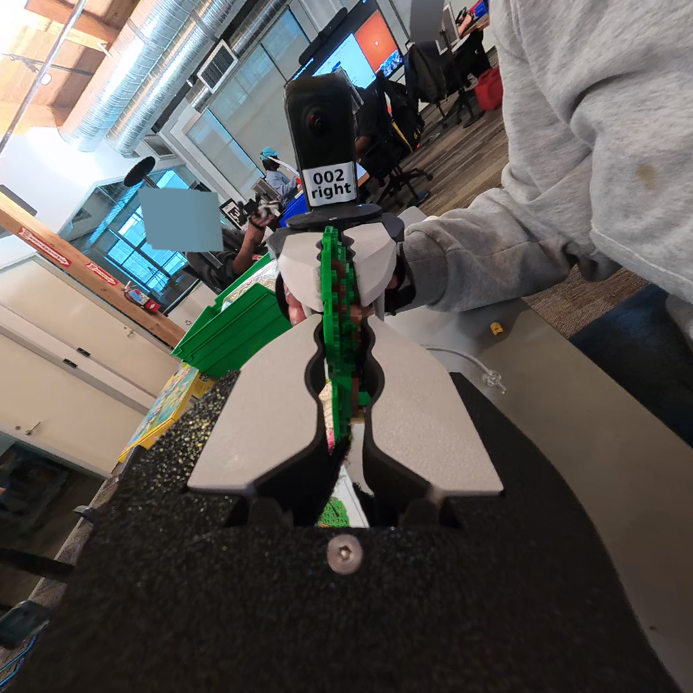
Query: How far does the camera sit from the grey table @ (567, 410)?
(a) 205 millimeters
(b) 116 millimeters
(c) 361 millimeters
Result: (a)
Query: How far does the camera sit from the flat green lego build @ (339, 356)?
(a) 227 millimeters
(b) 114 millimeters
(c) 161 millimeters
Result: (b)
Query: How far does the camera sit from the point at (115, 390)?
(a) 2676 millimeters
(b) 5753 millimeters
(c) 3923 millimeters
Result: (c)
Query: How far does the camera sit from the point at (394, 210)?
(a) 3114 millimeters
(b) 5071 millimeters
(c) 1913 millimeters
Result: (a)
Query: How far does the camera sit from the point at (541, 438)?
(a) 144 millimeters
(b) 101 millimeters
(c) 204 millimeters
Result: (c)
